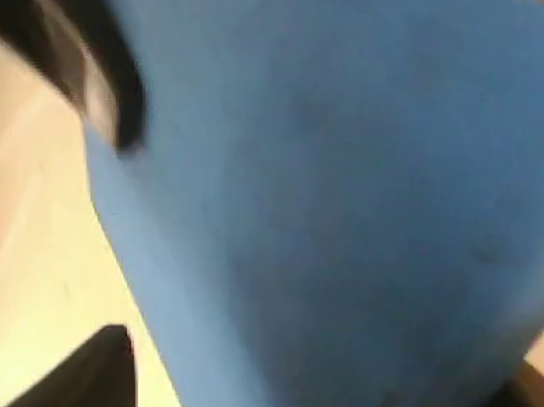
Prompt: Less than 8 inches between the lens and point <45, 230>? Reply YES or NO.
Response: NO

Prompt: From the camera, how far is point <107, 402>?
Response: About 103 millimeters

